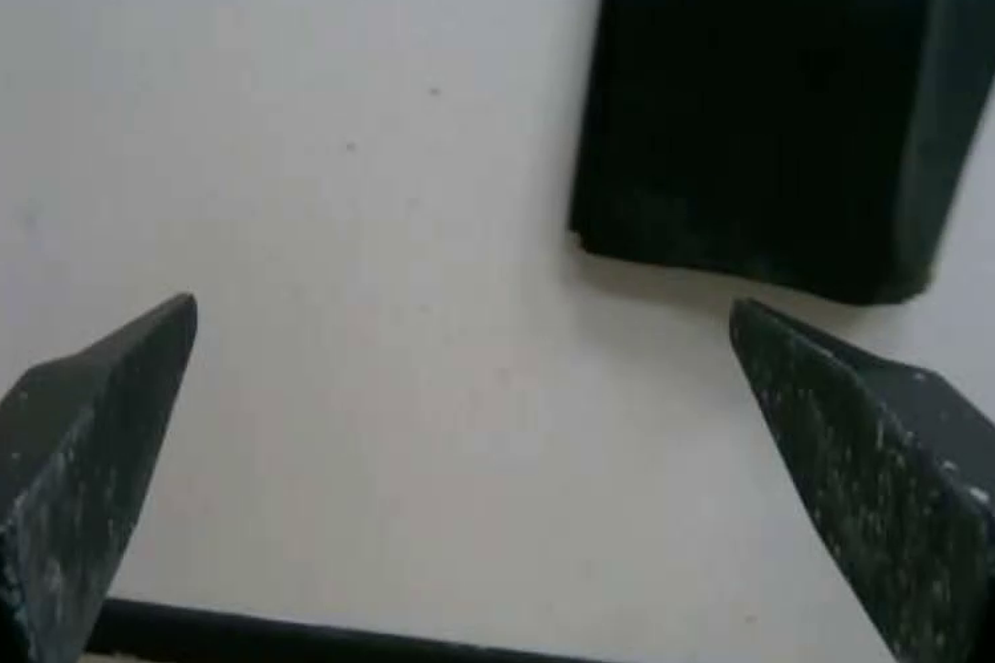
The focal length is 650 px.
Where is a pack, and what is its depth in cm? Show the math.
Pixel: (783, 61)
Edges: (599, 13), (994, 78)
Size in pixels = sqrt((994 - 599)**2 + (78 - 13)**2) = 400 px
Real size ~ 26.8 cm
Distance from the camera = focal length * real size / size in pixels = 650 * 26.8 / 400 = 43.5 cm
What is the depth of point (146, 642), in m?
0.67
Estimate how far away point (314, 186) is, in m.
0.51
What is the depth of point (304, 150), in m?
0.50
